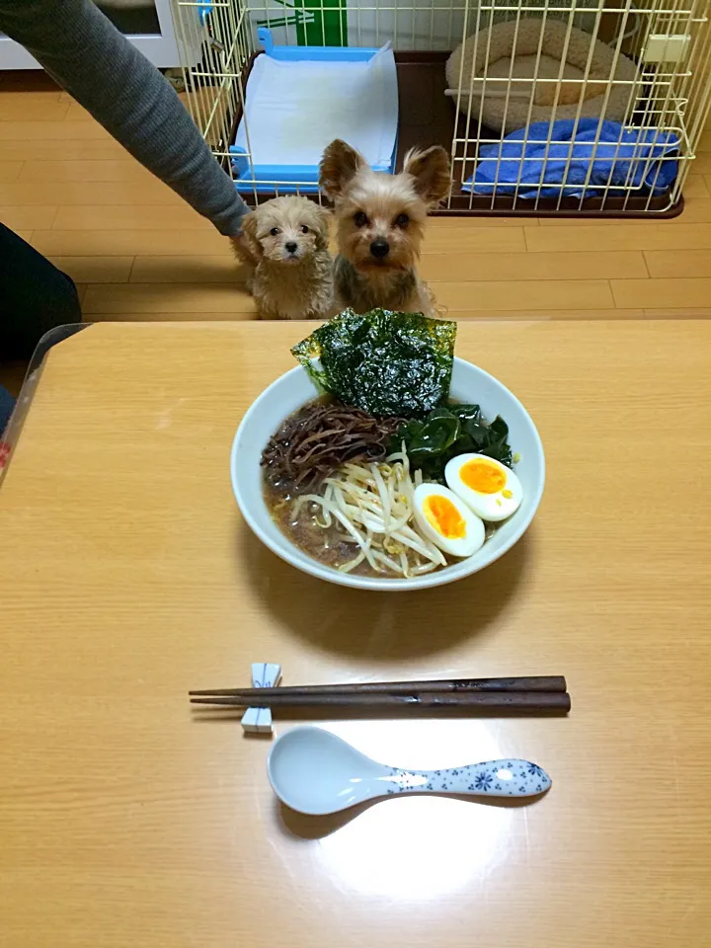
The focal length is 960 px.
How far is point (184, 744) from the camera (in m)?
0.634
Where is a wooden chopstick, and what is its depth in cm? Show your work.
Position in the image: (401, 700)
Edges: (191, 700), (567, 700)
Span in pixels = 567 - 191 = 376 px
Actual span ≈ 25.1 cm
Distance = focal length * actual span / span in pixels = 960 * 25.1 / 376 = 64.1 cm
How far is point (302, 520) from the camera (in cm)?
69.8
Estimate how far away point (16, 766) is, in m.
0.629
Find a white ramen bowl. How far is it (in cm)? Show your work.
Position in the image: (458, 390)
Edges: (233, 473), (544, 473)
Span in pixels = 544 - 233 = 311 px
Actual span ≈ 22.9 cm
Distance = focal length * actual span / span in pixels = 960 * 22.9 / 311 = 70.7 cm
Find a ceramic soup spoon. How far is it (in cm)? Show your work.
Position in the image: (363, 778)
Edges: (269, 770), (549, 784)
Span in pixels = sqrt((549 - 269)^2 + (784 - 770)^2) = 280 px
Actual span ≈ 17.9 cm
Distance = focal length * actual span / span in pixels = 960 * 17.9 / 280 = 61.4 cm
